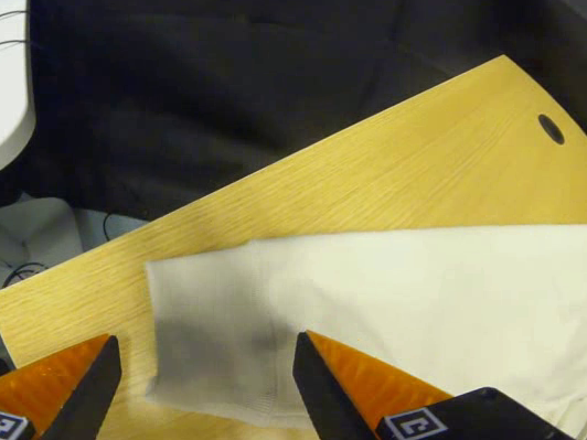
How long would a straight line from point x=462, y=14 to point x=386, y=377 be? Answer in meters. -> 0.700m
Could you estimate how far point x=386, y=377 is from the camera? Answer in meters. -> 0.113m
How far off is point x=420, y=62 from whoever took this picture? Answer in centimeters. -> 69.0cm
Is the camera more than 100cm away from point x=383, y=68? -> No
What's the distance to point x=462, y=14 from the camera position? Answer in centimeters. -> 50.9cm
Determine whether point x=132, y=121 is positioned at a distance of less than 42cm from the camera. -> No
